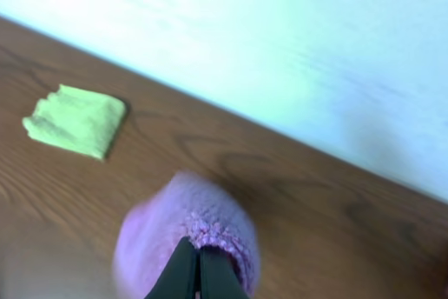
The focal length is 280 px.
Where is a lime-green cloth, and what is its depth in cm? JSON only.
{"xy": [74, 121], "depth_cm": 52.5}
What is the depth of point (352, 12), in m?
0.364
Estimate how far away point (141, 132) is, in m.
0.556
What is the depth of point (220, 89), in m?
0.571
